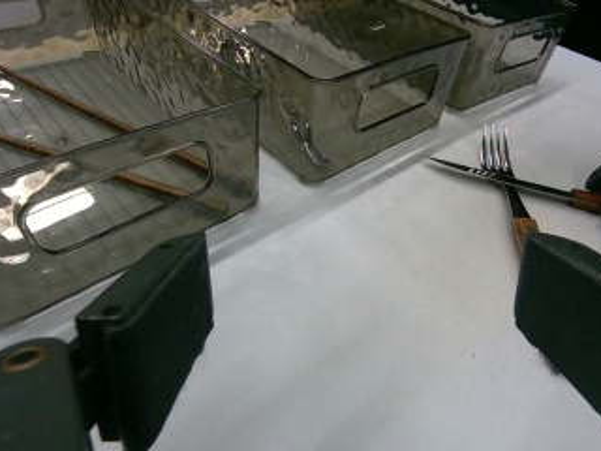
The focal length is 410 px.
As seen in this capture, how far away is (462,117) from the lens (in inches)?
14.04

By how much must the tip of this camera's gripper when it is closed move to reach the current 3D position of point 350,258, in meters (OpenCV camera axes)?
(0.011, 0.011, 0.122)

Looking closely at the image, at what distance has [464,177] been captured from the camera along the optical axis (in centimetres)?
29.4

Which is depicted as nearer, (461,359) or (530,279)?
(530,279)

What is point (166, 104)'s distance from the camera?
313mm

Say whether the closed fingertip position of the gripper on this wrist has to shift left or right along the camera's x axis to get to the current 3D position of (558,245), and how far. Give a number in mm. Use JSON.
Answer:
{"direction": "right", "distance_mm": 37}

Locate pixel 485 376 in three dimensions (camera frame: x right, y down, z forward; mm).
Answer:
(88, 72, 186)

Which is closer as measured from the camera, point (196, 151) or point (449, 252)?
point (449, 252)

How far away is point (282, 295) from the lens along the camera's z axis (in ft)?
0.703

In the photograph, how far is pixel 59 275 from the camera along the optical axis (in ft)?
0.634

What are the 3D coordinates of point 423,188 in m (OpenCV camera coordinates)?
(0.087, -0.026, 0.282)

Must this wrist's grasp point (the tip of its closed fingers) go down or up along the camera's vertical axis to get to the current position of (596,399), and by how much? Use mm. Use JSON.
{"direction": "down", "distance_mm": 25}

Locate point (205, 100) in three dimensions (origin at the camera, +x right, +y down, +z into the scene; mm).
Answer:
(-58, -78, 258)

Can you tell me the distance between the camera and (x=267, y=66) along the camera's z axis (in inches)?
9.79

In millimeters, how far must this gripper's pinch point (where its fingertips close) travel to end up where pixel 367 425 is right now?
96

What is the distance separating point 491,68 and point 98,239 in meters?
0.329

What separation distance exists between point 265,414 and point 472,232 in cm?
16.8

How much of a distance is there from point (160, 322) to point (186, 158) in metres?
0.221

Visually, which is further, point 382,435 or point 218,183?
point 218,183

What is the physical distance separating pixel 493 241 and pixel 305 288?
0.413 feet

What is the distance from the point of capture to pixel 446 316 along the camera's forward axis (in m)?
0.209

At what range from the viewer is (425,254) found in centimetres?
23.9

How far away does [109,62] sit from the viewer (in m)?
0.376

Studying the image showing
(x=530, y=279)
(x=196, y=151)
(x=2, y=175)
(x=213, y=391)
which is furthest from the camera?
(x=196, y=151)

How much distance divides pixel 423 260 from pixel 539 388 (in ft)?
0.286

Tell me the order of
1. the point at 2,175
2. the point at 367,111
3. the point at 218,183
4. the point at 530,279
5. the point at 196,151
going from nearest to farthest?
1. the point at 530,279
2. the point at 2,175
3. the point at 218,183
4. the point at 196,151
5. the point at 367,111

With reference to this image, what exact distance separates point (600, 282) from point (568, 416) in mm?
144
